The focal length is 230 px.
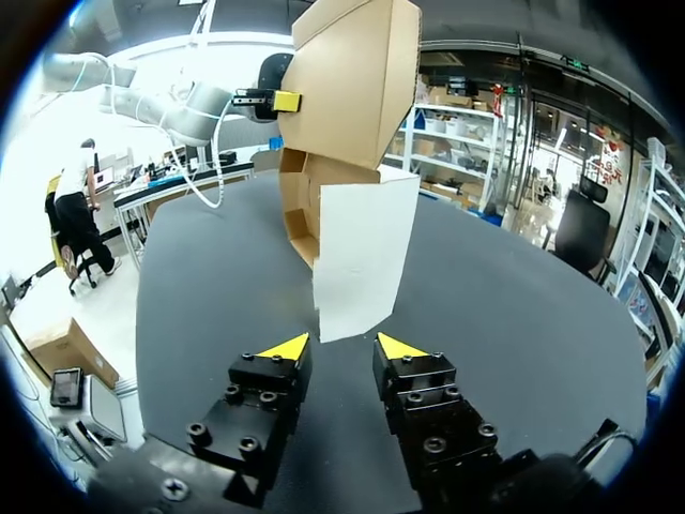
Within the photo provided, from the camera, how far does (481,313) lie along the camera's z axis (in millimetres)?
217

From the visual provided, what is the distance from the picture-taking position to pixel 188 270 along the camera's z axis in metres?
0.256

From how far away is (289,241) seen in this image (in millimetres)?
338

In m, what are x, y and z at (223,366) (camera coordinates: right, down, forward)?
(-0.100, 0.090, 0.150)

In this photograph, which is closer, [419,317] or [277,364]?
[277,364]

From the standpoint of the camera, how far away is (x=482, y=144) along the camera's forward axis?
1.891 metres

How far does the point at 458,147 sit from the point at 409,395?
9.754 ft

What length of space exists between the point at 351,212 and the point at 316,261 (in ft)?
0.119

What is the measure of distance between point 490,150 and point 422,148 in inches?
38.16

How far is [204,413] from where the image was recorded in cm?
11.0

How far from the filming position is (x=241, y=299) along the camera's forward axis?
0.222 metres

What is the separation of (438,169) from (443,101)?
98.4cm

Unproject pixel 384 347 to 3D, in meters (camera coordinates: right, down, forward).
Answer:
(0.018, 0.041, 0.096)

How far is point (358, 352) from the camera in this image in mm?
177

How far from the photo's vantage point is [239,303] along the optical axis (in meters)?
0.217

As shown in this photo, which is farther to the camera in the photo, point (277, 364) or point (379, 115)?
point (379, 115)

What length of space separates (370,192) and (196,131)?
459mm

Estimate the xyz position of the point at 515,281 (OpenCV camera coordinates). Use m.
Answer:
(0.260, 0.036, 0.272)

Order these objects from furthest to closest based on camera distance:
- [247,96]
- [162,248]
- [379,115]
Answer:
[162,248] → [247,96] → [379,115]

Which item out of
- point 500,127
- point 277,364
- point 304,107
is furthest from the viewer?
point 500,127

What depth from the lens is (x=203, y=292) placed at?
22.3 centimetres

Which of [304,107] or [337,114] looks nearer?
[337,114]

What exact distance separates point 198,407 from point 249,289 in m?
0.145
